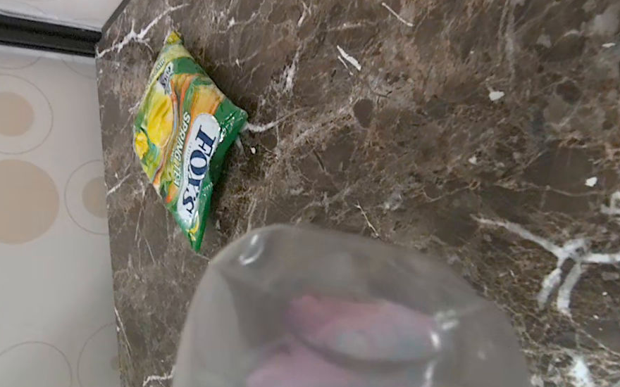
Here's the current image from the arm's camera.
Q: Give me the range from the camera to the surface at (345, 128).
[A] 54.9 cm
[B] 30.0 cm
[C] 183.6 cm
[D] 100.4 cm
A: [B]
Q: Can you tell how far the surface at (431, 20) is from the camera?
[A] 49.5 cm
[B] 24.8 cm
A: [B]
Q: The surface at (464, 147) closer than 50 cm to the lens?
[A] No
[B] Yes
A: [B]
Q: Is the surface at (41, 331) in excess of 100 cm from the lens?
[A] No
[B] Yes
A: [A]
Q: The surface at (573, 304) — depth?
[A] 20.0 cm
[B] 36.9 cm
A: [A]
